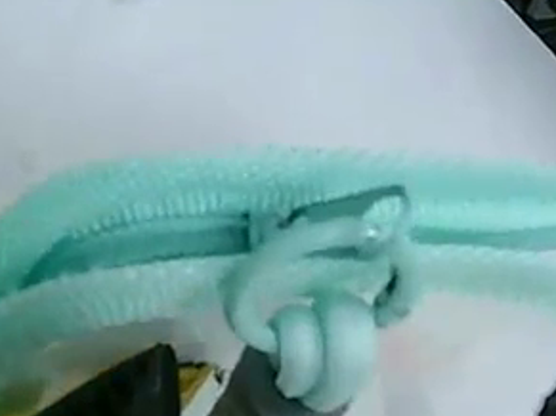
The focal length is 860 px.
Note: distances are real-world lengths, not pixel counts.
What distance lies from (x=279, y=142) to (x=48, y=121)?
10.5cm

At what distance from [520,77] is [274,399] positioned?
0.384 m

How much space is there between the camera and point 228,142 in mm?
396

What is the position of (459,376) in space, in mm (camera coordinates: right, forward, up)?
(76, 362, -71)

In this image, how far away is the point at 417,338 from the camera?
1.199 feet

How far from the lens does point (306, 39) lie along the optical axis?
0.448 m

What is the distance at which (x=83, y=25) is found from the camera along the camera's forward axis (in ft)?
1.342

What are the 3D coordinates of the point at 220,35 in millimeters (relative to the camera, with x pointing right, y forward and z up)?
(-29, 432, 86)

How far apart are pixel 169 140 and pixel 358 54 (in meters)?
0.122

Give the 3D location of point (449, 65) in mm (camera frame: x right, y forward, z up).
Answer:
(91, 467, 76)

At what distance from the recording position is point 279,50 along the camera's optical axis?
437mm

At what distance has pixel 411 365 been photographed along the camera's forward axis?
0.358 m

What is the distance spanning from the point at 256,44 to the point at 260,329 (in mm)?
324

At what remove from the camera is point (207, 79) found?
0.414 m

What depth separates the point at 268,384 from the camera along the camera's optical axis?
5.10 inches

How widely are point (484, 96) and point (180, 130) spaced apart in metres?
0.169

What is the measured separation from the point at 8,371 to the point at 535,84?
40.1 centimetres

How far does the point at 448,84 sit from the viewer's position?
458 mm
